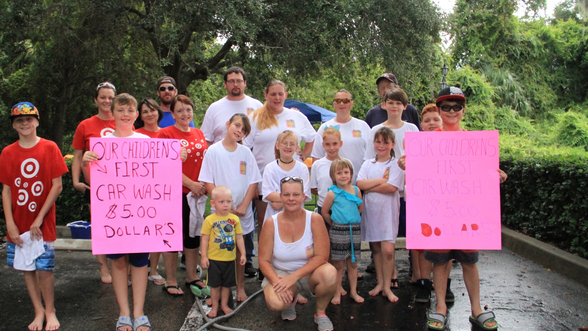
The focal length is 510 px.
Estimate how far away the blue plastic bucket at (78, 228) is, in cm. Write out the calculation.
Edge pixels: (66, 225), (91, 225)
Real size ≈ 34.7 cm
Size in pixels = 91 − 66 = 25 px
Depth = focal length × real size / size in pixels = 510 × 34.7 / 25 = 707.9 cm
